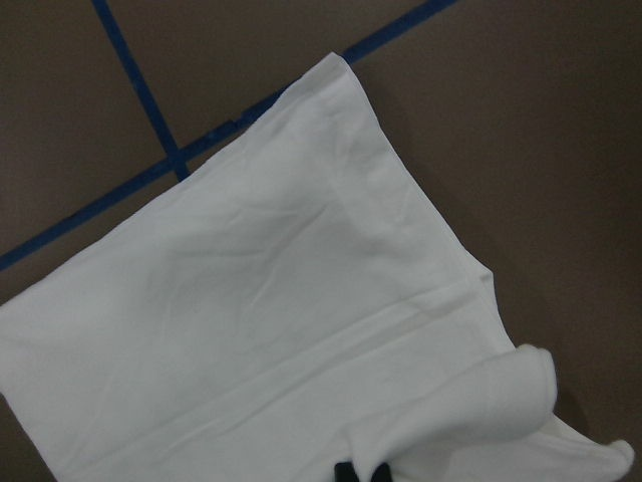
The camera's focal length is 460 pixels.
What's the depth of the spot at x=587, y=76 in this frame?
27.4 cm
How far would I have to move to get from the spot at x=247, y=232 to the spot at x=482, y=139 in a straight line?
16.1 cm
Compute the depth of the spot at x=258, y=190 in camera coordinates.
30.8 cm
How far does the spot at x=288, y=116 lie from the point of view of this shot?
30.1 cm
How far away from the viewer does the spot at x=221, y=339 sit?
31.4 cm
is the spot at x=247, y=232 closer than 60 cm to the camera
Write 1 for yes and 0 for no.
1
